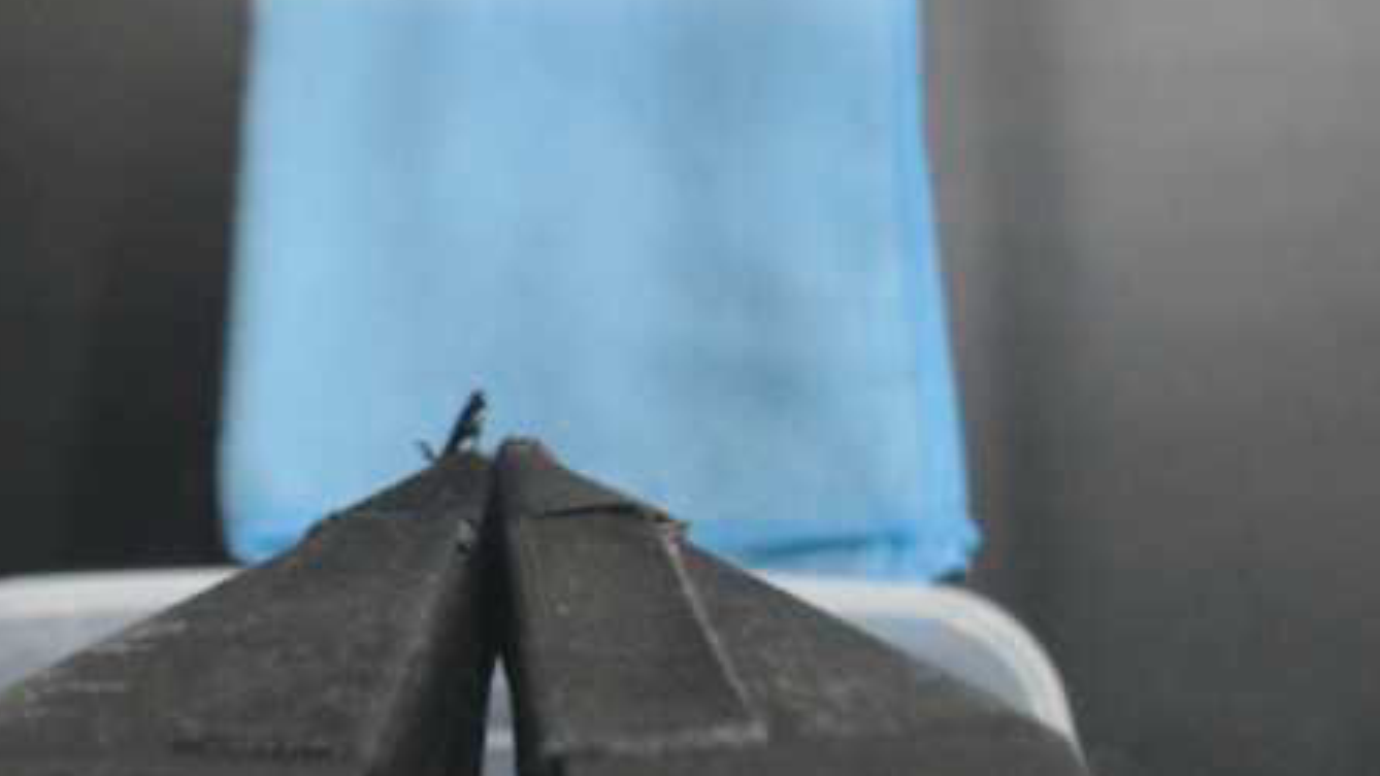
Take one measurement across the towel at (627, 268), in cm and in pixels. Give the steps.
True span ~ 15.7 cm
Edge pixels: (233, 268), (939, 268)
Span in the image = 939 - 233 = 706 px
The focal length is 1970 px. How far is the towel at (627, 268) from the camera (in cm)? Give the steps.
Depth = focal length * true span / span in the image = 1970 * 15.7 / 706 = 43.8 cm
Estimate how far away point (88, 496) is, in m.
0.42
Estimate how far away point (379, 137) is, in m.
0.45
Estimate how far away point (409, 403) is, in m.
0.42
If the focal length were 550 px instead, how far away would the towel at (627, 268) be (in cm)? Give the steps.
Depth = focal length * true span / span in the image = 550 * 15.7 / 706 = 12.2 cm
